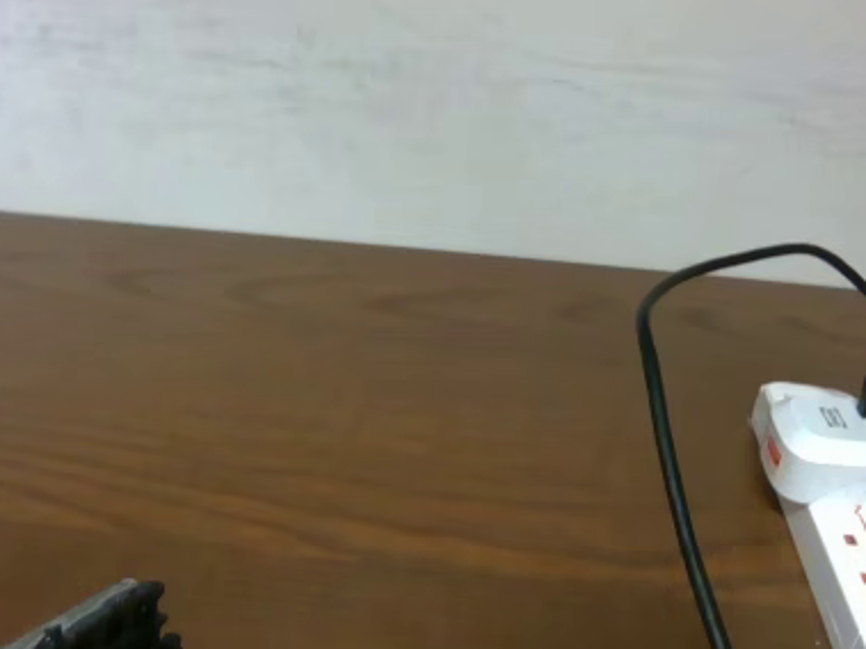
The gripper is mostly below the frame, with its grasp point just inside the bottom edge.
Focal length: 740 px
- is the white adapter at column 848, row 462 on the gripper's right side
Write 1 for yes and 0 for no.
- 1
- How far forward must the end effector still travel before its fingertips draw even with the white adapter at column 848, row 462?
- 0.207 meters.
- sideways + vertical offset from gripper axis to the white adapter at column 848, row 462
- Right 0.147 meters, down 0.101 meters.
